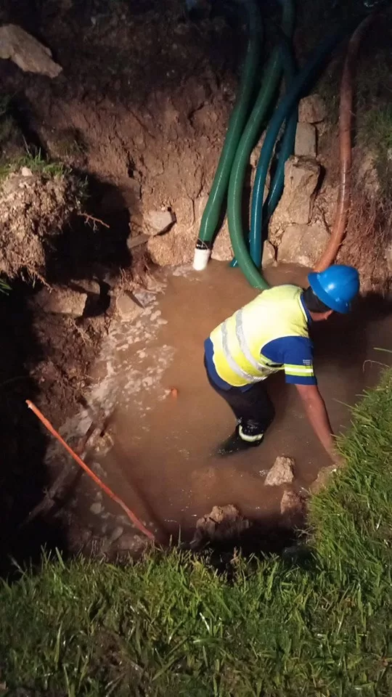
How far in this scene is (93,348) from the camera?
4359mm

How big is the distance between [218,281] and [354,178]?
154cm

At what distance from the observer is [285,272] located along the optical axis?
4957mm

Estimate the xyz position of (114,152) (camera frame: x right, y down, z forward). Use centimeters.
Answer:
(-76, -183, 467)

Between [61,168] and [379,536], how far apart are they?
129 inches

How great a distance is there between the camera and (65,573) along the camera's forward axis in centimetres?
232

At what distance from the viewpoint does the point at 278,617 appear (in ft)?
6.66

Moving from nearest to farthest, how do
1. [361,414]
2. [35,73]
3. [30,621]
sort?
[30,621] → [361,414] → [35,73]

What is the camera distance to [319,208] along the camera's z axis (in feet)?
16.1

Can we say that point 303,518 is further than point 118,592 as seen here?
Yes

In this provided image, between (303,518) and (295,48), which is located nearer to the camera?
(303,518)

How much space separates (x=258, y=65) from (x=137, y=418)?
3.52 metres

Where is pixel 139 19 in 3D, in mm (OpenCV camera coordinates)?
(-528, -3081, 4688)

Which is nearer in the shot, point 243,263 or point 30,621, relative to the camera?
point 30,621

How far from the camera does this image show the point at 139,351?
173 inches

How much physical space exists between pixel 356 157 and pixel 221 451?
9.63 ft

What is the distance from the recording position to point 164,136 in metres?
4.84

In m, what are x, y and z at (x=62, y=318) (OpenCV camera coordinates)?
(-1.11, -0.25, 4.17)

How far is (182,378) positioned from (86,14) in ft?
11.5

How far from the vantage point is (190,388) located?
4074 millimetres

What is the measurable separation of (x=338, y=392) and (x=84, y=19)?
4.09 metres

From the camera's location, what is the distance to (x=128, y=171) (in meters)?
4.78

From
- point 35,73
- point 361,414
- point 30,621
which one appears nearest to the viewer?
point 30,621
